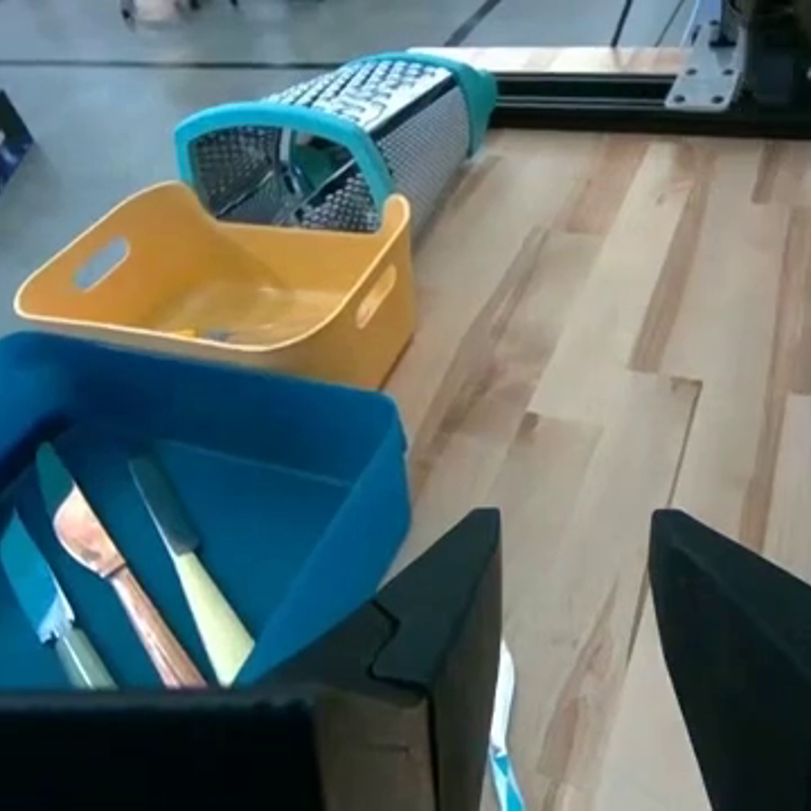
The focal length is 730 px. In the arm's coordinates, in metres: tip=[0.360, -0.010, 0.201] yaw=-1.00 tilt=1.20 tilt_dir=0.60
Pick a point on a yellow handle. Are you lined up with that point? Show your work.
Yellow handle: pixel (221, 629)
Going straight down, the gripper lands: below the picture
Error right in the picture ≈ -0.147 m
Error up in the picture ≈ 0.103 m
Picture right, in the arm's axes = (cos(yaw), sin(yaw)) = (cos(-1.00), sin(-1.00)) = (0.540, -0.841)
Picture up, in the arm's axes = (-sin(yaw), cos(yaw)) = (0.841, 0.540)
Move = error right × picture right + error up × picture up = -0.147 × (0.540, -0.841) + 0.103 × (0.841, 0.540) = (0.007, 0.179) m
Target = tip + move = (0.360, -0.010) + (0.007, 0.179) = (0.367, 0.169) m
Distance to move = √(0.007² + 0.179²) = 0.179 m
Lined up (within 0.02 m)? 0.179 ≥ 0.02, so no
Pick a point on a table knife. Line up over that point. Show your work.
Table knife: pixel (25, 566)
Going straight down, the gripper lands: below the picture
Error right in the picture ≈ -0.266 m
Error up in the picture ≈ 0.149 m
Picture right, in the arm's axes = (cos(yaw), sin(yaw)) = (cos(-1.00), sin(-1.00)) = (0.540, -0.841)
Picture up, in the arm's axes = (-sin(yaw), cos(yaw)) = (0.841, 0.540)
Move = error right × picture right + error up × picture up = -0.266 × (0.540, -0.841) + 0.149 × (0.841, 0.540) = (-0.018, 0.304) m
Target = tip + move = (0.360, -0.010) + (-0.018, 0.304) = (0.342, 0.294) m
Distance to move = √((-0.018)² + 0.304²) = 0.305 m
Already lined up (within 0.02 m)? 0.305 ≥ 0.02, so no
